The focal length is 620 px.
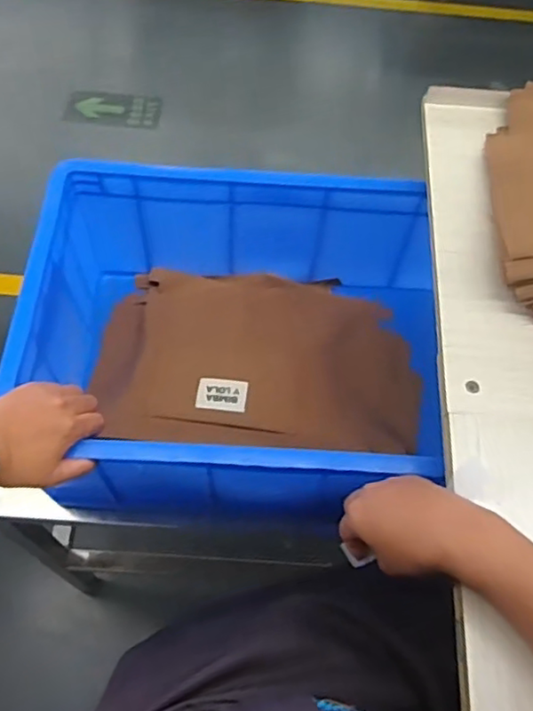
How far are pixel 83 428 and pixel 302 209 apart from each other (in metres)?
0.380

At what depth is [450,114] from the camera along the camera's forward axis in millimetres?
711

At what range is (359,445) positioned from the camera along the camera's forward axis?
72.8 cm

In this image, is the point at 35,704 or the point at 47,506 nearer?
the point at 47,506

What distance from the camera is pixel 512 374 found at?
1.817ft

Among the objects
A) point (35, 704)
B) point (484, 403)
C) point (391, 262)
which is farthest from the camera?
point (35, 704)

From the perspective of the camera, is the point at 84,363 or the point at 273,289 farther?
the point at 273,289

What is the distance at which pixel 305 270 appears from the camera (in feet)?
2.809

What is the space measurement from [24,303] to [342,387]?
38.8 centimetres

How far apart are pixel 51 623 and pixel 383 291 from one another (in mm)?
880

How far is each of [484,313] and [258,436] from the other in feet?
0.911

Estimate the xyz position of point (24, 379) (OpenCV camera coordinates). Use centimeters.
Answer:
(-23.9, 2.3, 61.1)

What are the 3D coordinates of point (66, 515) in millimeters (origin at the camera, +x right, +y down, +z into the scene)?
(-244, 196, 751)

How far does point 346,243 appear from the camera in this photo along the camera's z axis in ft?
2.672

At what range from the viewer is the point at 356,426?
75.1 cm

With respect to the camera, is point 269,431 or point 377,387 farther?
point 377,387

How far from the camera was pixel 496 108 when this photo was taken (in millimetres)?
710

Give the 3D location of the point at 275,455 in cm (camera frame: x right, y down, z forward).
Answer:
(0.9, 9.2, 57.0)

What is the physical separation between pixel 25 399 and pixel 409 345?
1.649ft

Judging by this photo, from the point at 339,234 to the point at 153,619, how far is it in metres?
0.826

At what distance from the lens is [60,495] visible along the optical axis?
714mm

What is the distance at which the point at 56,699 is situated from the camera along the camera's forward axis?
3.777 feet

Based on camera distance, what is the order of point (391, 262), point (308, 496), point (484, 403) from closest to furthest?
point (484, 403)
point (308, 496)
point (391, 262)
